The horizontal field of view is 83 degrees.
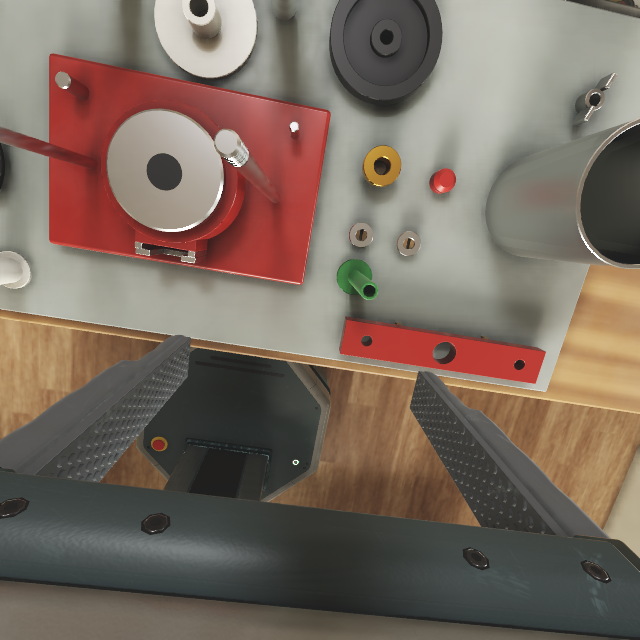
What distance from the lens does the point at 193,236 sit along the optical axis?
313mm

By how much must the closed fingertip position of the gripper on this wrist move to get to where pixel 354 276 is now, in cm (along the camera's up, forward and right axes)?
(7.2, 13.8, 4.2)

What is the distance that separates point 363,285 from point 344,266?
0.09m

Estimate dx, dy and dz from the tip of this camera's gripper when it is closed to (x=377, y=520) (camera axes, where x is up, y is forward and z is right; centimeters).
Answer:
(-1.0, -13.3, 2.1)

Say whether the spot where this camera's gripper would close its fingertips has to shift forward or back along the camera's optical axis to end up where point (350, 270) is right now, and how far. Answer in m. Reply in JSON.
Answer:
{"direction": "forward", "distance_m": 0.174}

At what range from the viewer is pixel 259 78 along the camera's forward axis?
337mm

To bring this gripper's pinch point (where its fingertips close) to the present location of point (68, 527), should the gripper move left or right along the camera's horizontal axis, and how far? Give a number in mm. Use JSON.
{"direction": "left", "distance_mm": 32}

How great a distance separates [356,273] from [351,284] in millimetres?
13

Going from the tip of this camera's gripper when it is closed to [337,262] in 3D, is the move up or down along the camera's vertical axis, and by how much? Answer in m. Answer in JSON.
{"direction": "up", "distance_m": 0.091}

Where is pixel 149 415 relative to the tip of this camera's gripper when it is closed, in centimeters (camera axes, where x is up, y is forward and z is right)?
(-1.0, -5.3, -6.3)

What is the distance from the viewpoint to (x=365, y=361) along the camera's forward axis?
0.41 m

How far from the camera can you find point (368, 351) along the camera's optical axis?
0.38 meters

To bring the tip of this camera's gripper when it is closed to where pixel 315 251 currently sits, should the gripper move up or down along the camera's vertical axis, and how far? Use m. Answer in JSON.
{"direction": "up", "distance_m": 0.102}

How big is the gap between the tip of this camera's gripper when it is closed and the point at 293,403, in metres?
0.86

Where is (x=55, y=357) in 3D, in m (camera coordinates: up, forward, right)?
(-0.130, 1.247, -0.915)

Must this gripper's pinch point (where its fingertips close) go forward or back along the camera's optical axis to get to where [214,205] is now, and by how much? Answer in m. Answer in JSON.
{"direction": "forward", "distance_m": 0.091}

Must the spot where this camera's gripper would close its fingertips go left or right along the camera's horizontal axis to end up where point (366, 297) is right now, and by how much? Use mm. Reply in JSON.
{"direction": "right", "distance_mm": 47}

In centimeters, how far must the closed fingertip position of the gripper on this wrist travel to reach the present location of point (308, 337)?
19.4

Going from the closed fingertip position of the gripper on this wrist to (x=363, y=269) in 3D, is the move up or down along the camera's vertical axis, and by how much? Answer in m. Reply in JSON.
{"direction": "up", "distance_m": 0.084}
